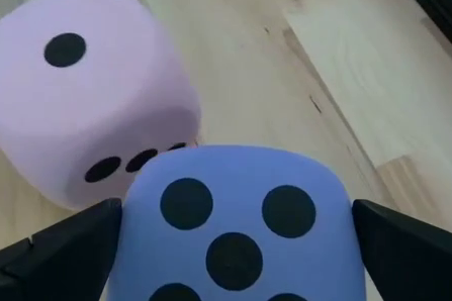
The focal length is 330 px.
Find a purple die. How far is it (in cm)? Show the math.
Location: (100, 84)
Endpoints: (3, 151), (164, 30)
Size in the image = sqrt((164 - 3)**2 + (151 - 30)**2) = 201 px
Actual size ~ 7.8 cm
Distance = focal length * actual size / size in the image = 330 * 7.8 / 201 = 12.8 cm
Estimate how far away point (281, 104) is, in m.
0.209
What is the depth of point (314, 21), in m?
0.231
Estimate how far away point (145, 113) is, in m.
0.124
